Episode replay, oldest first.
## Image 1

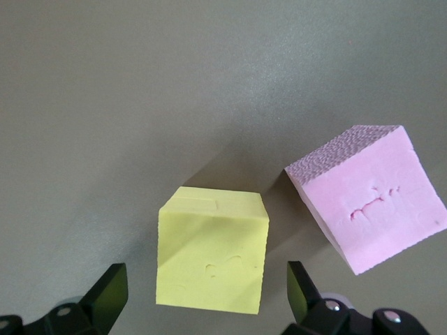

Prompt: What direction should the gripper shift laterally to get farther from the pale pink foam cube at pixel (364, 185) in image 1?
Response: left

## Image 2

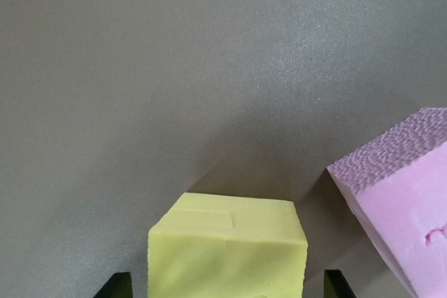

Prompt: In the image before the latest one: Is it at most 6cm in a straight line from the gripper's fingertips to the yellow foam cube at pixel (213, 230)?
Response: yes

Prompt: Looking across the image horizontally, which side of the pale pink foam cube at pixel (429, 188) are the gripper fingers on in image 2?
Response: left

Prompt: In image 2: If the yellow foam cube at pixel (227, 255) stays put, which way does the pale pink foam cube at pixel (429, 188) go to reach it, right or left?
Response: left

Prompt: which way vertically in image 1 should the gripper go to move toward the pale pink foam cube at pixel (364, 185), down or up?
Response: up

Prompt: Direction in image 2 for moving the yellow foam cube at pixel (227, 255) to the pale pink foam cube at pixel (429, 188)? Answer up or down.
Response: up

